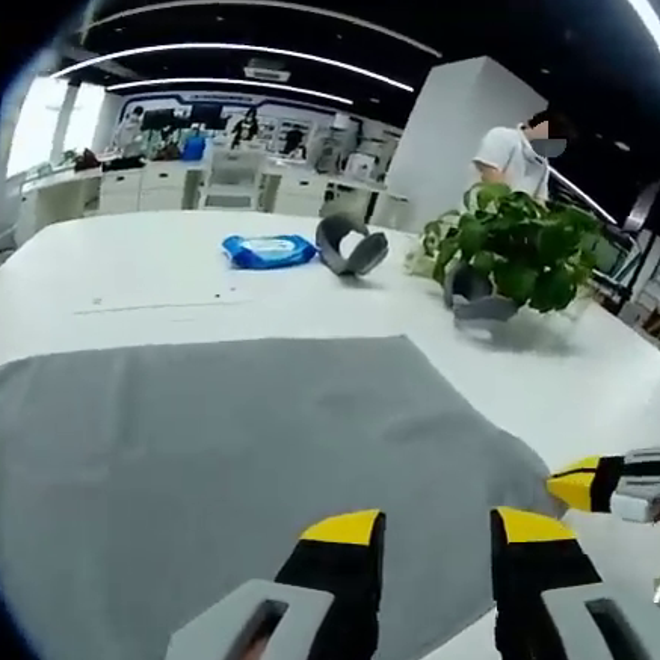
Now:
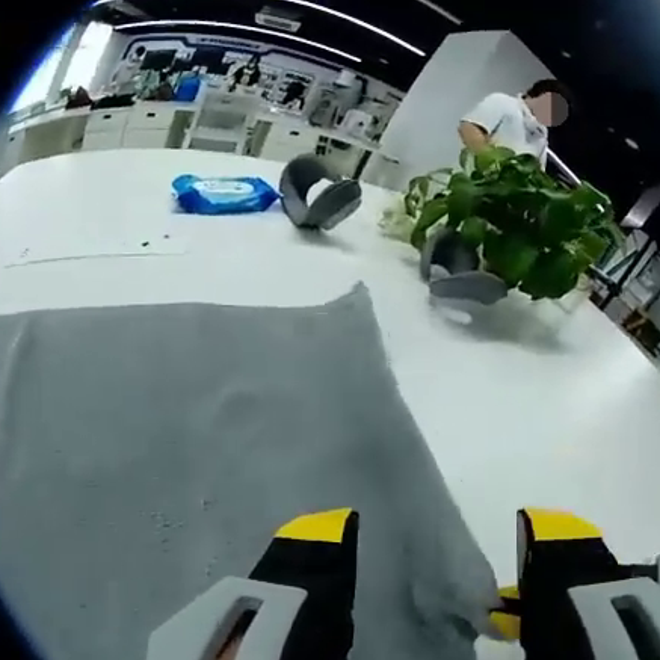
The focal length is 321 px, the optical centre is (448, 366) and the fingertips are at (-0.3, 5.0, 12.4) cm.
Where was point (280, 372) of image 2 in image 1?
[353, 382]
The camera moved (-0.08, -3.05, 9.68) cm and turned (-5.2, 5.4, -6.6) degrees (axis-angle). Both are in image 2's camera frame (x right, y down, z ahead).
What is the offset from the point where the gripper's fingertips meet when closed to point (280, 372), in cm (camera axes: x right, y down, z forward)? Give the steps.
In image 1: (353, 382)
Lens distortion: too large to triangulate
Depth: about 22.4 cm
Right of the camera: about -13.0 cm
Down from the camera: about 0.5 cm
From the fingertips = (right, down, depth) - fingertips = (-13.0, 0.5, 22.4) - (-0.3, 5.0, 12.4) = (-12.7, -4.5, 10.0) cm
Between the fingers? no
